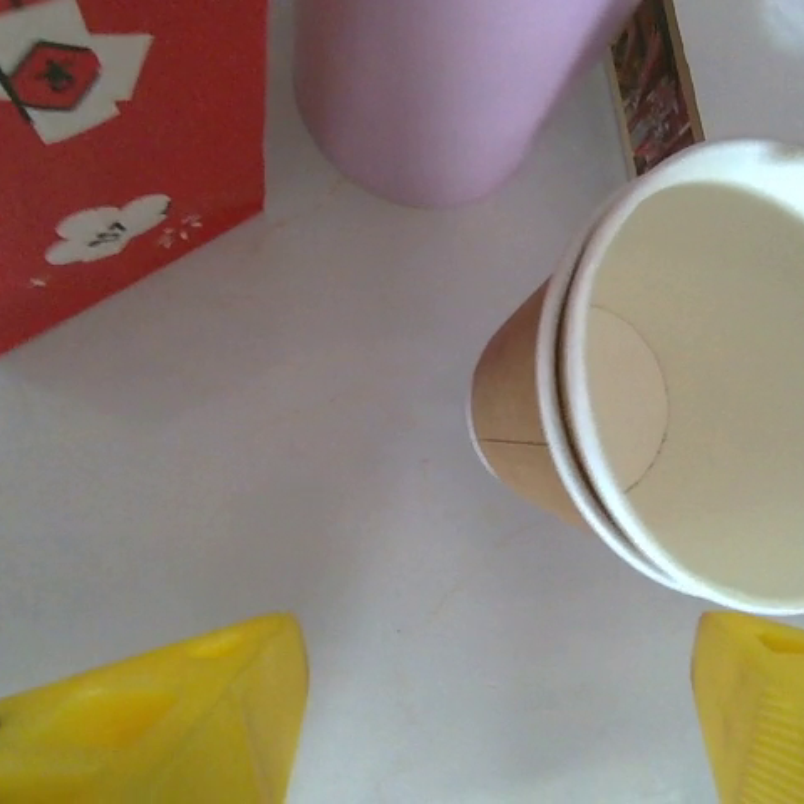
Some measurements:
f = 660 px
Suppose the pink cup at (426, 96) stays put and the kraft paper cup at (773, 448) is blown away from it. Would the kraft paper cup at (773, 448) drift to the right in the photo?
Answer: Yes
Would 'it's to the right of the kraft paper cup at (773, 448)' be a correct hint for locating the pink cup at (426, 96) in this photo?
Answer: No
